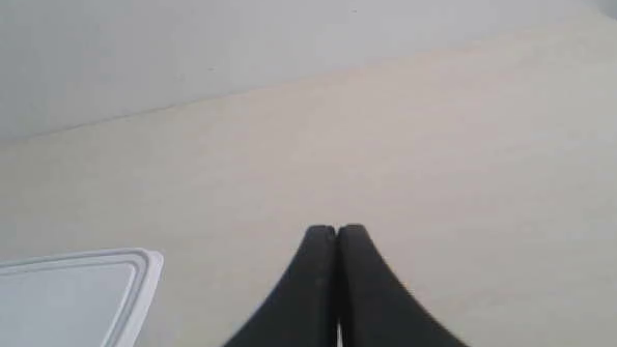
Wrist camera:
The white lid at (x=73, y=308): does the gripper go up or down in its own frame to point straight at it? down
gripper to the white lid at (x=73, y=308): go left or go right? left
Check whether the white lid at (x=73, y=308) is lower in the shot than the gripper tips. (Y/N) Y
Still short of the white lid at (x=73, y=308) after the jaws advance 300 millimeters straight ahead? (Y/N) N
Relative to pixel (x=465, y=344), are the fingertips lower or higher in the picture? higher
